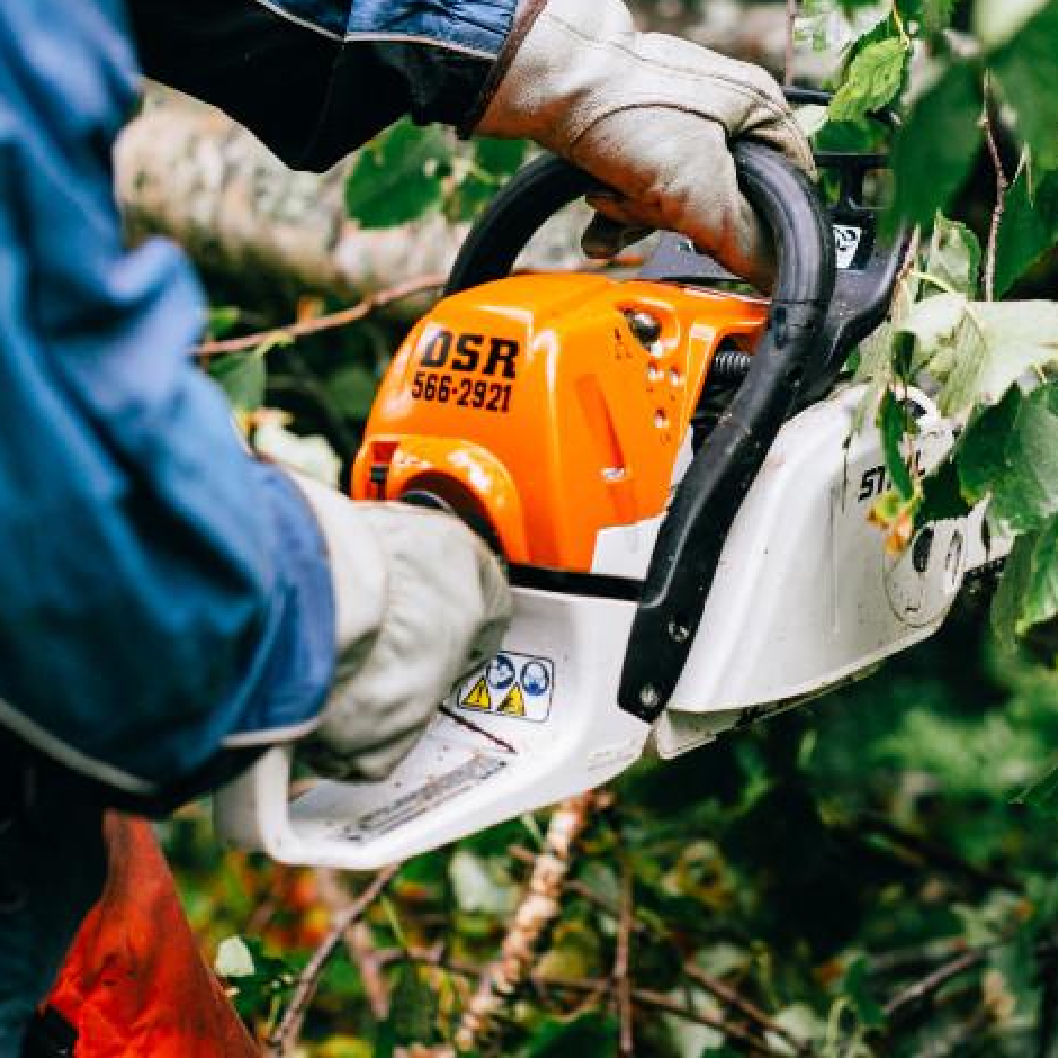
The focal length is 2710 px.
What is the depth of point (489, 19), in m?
1.287
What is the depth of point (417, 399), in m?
1.263
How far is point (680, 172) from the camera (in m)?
1.290
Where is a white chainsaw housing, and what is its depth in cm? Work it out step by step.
Position in the image: (579, 656)
Opposite edges: (237, 845), (978, 516)
Apparent size = sqrt((978 - 237)**2 + (845 - 516)**2) = 811 px
Real size ~ 37.4 cm
Depth = focal length * real size / apparent size = 2710 * 37.4 / 811 = 125.0 cm
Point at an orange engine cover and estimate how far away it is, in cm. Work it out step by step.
Position in the image: (548, 406)
Opposite edges: (354, 480), (764, 323)
Apparent size = sqrt((764 - 354)**2 + (480 - 323)**2) = 439 px
Real size ~ 20.2 cm
Depth = focal length * real size / apparent size = 2710 * 20.2 / 439 = 124.7 cm
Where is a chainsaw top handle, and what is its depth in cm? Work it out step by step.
Position in the image: (739, 419)
Opposite edges: (651, 719), (739, 145)
Apparent size = sqrt((739 - 651)**2 + (719 - 145)**2) = 581 px
Real size ~ 26.8 cm
Depth = focal length * real size / apparent size = 2710 * 26.8 / 581 = 125.0 cm
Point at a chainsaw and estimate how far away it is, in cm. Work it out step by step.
Position in the image: (649, 512)
Opposite edges: (278, 861), (908, 253)
Apparent size = sqrt((908 - 278)**2 + (861 - 253)**2) = 876 px
Real size ~ 40.4 cm
Depth = focal length * real size / apparent size = 2710 * 40.4 / 876 = 125.0 cm
